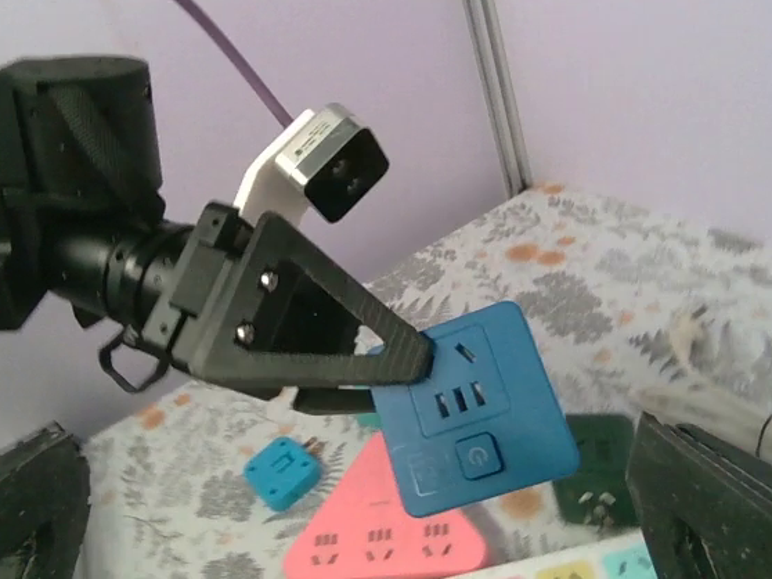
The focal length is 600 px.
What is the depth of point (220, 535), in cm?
51.6
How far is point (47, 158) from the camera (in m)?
0.257
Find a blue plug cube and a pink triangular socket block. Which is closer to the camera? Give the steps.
Blue plug cube: pixel (284, 468), depth ≈ 53.7 cm
Pink triangular socket block: pixel (361, 540), depth ≈ 43.1 cm
Compare the depths: 43.1 < 53.7
Closer: pink triangular socket block
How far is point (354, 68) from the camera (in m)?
0.761
